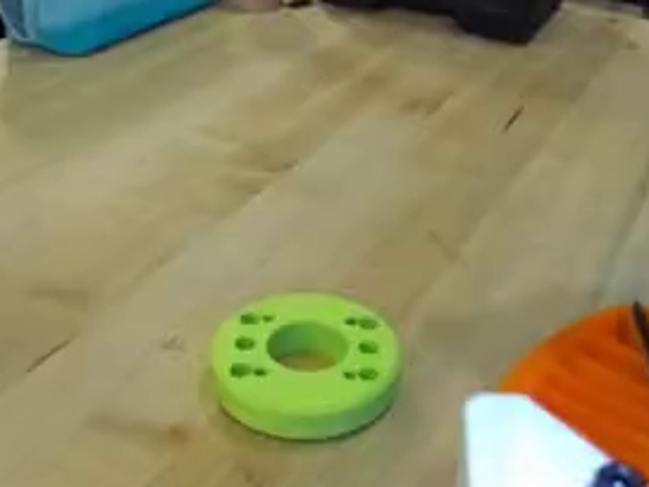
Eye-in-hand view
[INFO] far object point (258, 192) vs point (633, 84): point (633, 84)
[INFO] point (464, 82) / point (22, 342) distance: 44.5 cm
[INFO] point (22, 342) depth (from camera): 44.1 cm
